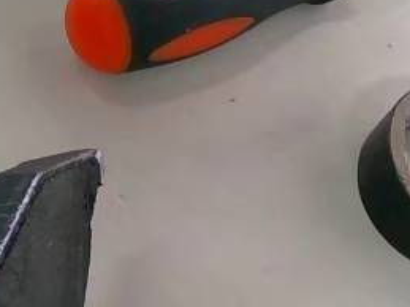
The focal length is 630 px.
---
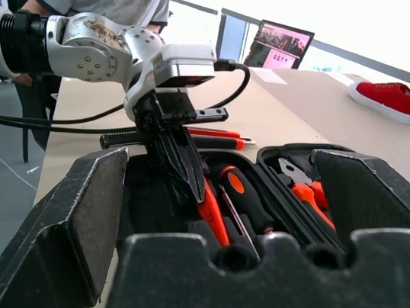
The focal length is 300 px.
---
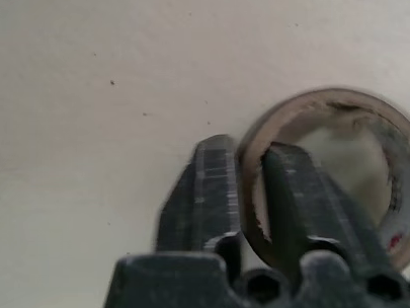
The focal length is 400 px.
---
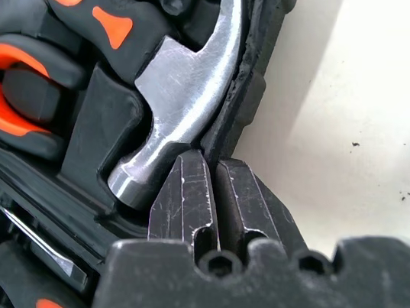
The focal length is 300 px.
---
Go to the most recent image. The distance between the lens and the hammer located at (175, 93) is 0.094 meters.
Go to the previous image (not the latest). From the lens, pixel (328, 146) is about 0.111 meters away.
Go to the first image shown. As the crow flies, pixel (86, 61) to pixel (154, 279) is 0.054 meters.
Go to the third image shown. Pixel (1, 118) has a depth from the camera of 0.109 meters.
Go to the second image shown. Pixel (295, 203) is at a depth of 0.263 meters.
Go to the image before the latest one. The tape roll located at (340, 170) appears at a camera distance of 0.111 meters.
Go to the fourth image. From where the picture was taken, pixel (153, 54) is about 0.110 meters away.
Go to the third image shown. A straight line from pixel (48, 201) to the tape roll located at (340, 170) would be 0.080 meters long.
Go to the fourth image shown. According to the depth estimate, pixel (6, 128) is 0.116 meters from the camera.
